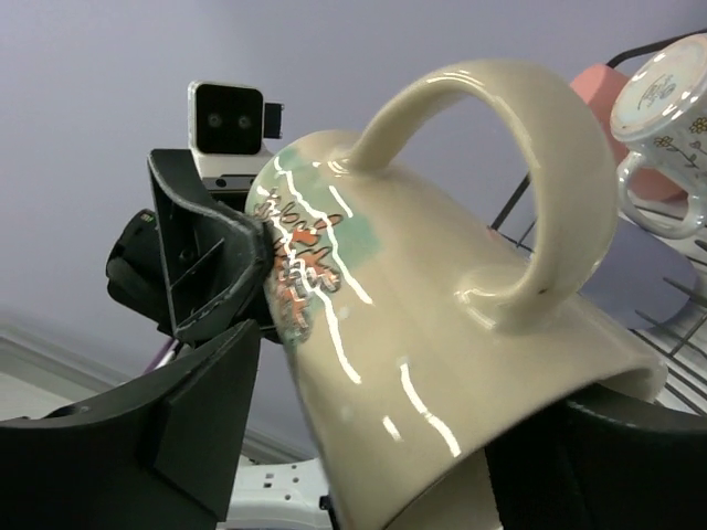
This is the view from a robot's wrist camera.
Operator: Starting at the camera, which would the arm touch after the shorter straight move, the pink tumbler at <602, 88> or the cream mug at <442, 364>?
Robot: the cream mug
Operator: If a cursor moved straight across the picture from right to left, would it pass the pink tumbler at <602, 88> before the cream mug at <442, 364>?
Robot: yes
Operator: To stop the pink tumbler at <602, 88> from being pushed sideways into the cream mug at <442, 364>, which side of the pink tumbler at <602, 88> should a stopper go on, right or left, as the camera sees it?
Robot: left
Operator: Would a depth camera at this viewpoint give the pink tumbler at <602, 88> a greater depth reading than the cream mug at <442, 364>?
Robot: yes
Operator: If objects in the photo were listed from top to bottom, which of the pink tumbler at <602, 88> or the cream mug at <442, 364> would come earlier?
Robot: the pink tumbler
